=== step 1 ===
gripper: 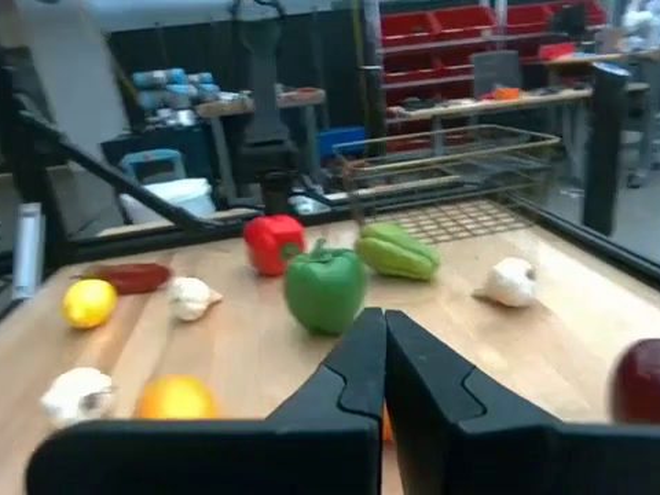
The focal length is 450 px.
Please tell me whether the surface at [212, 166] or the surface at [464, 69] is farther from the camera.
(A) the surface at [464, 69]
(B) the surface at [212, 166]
(A) the surface at [464, 69]
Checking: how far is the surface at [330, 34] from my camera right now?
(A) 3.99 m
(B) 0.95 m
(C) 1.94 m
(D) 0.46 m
(A) 3.99 m
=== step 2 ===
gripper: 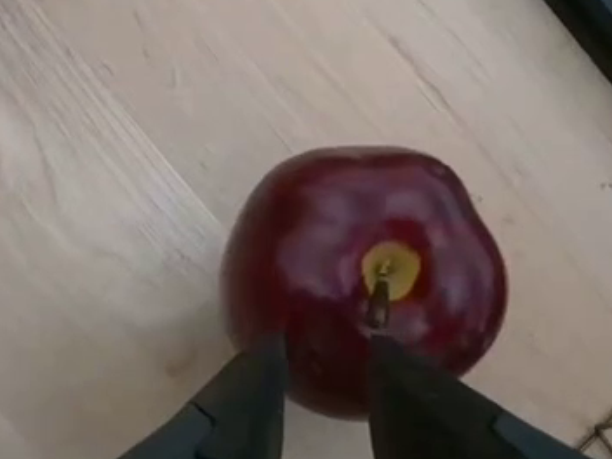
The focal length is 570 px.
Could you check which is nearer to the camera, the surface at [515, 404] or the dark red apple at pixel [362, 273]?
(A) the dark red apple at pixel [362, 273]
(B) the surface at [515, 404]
(A) the dark red apple at pixel [362, 273]
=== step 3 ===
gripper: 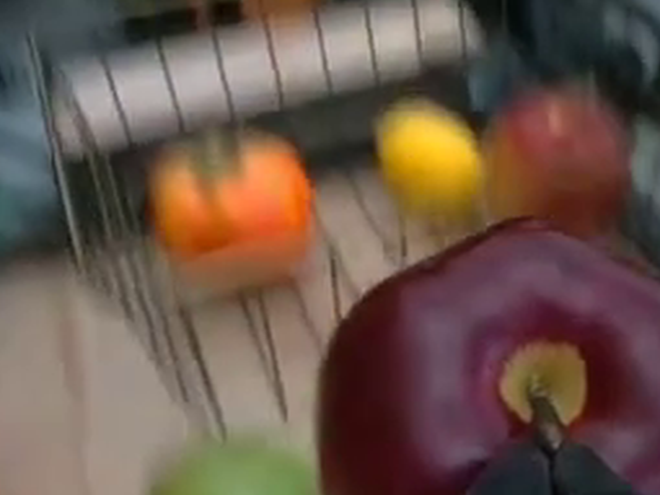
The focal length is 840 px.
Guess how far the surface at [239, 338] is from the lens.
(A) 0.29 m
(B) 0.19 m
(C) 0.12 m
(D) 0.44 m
(D) 0.44 m
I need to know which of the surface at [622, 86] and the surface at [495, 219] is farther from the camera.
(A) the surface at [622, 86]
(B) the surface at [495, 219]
(A) the surface at [622, 86]
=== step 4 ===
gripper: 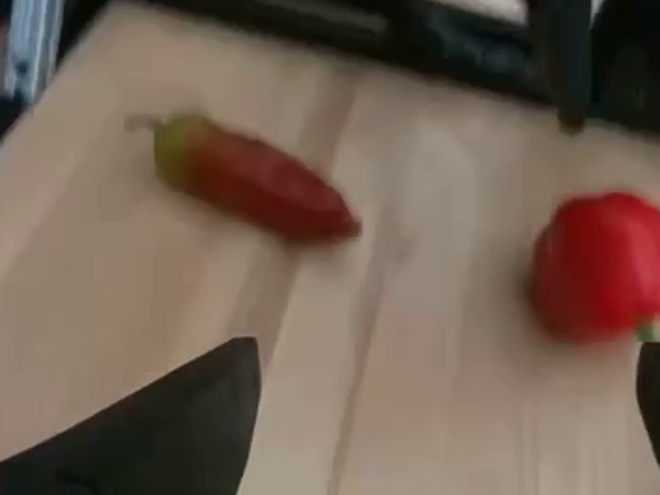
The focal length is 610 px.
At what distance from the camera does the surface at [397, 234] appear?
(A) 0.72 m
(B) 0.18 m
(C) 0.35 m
(C) 0.35 m
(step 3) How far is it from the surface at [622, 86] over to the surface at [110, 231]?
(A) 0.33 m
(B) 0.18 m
(A) 0.33 m
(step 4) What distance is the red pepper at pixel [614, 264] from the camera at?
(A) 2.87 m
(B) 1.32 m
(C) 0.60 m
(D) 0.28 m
(D) 0.28 m
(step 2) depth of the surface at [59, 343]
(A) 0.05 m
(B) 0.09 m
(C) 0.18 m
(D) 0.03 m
(C) 0.18 m
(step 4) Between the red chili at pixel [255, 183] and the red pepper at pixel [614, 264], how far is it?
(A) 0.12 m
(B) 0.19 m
(B) 0.19 m
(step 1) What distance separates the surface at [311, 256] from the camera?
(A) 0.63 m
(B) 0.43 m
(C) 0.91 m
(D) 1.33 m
(B) 0.43 m
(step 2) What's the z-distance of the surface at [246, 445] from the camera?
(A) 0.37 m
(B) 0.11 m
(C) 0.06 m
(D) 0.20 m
(C) 0.06 m
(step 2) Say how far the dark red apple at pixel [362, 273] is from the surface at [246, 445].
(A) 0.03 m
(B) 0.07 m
(B) 0.07 m
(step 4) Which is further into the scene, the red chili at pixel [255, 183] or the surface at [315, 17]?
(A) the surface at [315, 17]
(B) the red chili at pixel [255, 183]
(A) the surface at [315, 17]
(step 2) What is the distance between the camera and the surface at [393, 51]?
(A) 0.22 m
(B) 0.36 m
(A) 0.22 m
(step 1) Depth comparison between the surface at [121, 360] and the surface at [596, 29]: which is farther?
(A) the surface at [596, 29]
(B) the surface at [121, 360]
(A) the surface at [596, 29]
